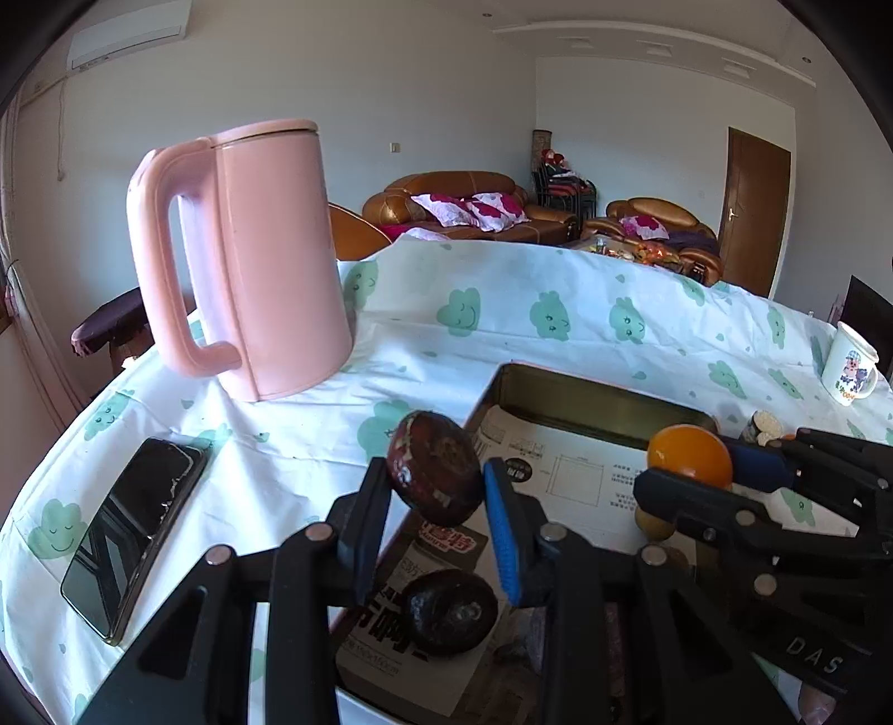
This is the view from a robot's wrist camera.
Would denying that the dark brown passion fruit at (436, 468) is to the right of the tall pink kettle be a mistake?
Yes.
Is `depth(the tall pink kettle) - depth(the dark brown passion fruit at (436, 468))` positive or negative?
Positive.
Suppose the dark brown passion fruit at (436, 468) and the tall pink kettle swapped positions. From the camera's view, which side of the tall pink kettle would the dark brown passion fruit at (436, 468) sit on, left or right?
Left.
